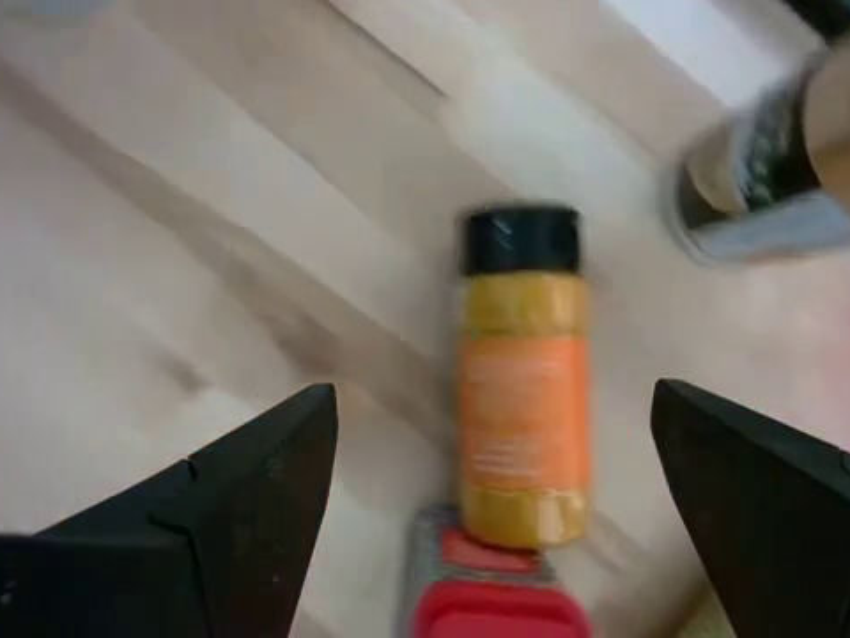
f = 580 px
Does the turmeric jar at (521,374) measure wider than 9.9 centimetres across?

no

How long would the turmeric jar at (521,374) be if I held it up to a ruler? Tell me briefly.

Estimated 11 centimetres.

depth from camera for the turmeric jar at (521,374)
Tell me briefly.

Approximately 19 centimetres.

